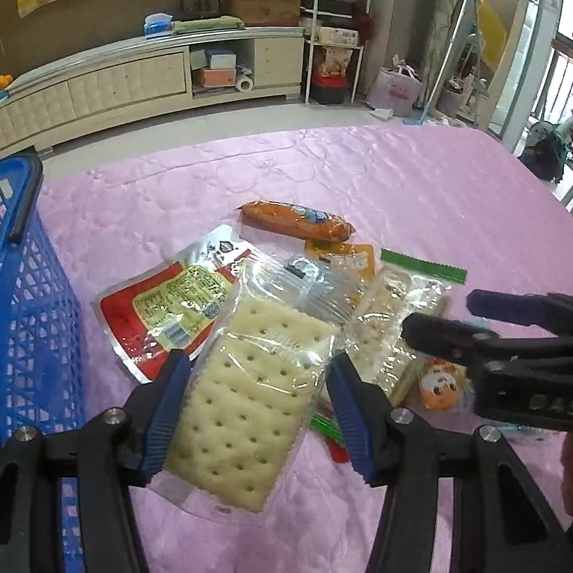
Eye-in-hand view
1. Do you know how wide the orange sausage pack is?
2.9 centimetres
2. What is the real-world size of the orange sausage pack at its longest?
10.3 centimetres
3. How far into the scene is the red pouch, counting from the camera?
22.1 centimetres
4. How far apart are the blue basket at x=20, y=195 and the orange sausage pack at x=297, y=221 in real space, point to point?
21.4 centimetres
